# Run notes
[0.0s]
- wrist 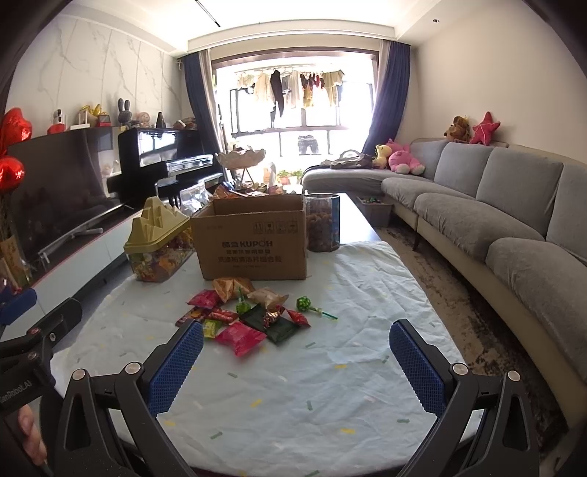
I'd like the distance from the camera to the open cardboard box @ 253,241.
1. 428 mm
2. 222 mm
1
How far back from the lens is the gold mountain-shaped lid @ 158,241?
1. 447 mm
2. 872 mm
1
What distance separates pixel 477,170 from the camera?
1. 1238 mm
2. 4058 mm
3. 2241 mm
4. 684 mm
1
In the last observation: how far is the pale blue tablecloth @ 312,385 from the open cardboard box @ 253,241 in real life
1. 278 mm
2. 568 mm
1
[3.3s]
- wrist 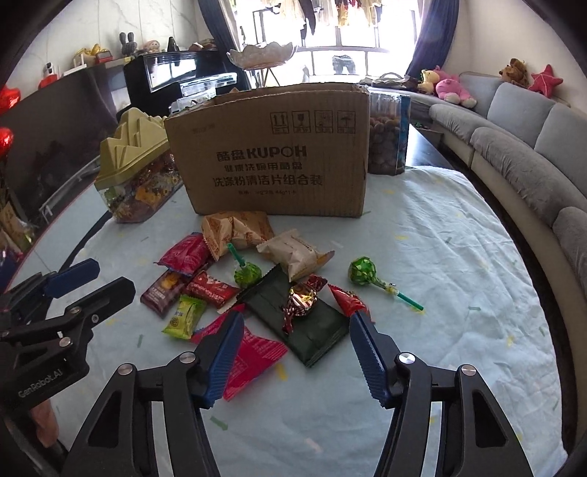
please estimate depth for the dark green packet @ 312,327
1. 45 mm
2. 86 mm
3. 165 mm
3
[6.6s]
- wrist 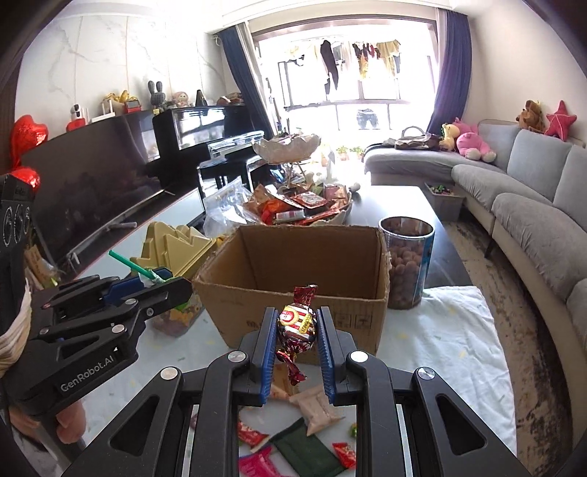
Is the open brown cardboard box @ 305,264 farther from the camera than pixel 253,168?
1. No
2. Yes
1
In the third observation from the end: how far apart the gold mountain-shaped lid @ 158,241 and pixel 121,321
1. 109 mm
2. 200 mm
2
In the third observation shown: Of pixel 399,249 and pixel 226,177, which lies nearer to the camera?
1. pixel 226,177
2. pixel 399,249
2
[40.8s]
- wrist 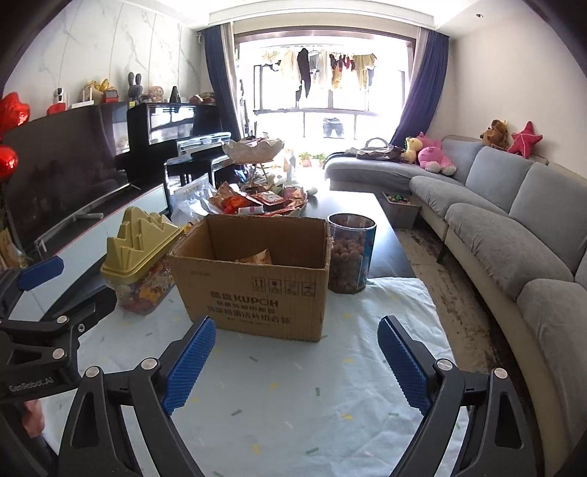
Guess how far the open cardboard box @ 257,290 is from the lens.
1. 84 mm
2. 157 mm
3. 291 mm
3
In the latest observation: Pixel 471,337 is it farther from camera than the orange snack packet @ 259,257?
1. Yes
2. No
1
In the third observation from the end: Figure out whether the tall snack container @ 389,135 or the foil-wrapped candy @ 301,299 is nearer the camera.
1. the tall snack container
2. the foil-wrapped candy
2
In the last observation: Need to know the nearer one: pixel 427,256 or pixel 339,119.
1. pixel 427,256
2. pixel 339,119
1
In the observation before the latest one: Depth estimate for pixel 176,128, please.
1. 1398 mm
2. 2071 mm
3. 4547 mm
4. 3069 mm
1
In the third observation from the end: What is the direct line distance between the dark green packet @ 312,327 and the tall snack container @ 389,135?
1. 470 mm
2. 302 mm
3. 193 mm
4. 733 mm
2
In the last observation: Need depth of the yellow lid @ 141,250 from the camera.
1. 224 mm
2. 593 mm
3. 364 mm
3
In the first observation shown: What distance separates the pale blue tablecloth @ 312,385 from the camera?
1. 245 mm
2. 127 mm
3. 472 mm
1
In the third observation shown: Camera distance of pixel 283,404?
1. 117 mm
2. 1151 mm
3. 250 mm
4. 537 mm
3
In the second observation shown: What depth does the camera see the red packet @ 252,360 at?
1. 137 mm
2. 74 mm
1
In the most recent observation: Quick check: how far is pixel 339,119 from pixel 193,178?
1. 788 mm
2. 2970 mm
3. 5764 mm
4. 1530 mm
2
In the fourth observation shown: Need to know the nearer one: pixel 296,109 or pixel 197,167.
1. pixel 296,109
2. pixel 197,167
2
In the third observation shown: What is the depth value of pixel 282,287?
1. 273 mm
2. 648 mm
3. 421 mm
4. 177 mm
3
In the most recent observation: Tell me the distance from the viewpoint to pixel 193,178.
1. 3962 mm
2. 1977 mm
2
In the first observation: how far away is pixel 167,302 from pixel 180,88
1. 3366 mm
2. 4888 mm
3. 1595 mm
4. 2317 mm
1
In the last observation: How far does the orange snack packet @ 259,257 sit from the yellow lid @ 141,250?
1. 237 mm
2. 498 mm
1
